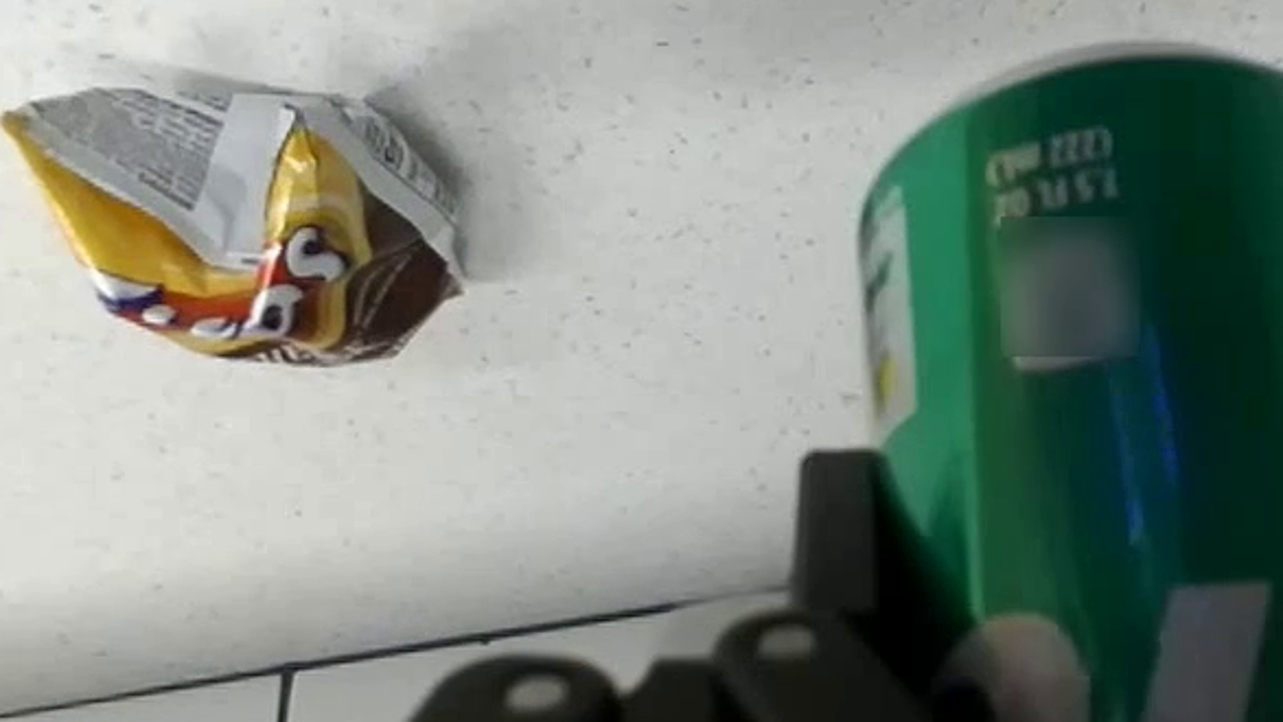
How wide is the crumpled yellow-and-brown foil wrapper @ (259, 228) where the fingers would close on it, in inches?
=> 4.2 inches
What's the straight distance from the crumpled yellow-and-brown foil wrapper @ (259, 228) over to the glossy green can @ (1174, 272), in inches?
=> 12.4 inches
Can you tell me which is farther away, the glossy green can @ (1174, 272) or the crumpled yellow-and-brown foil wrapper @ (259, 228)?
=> the crumpled yellow-and-brown foil wrapper
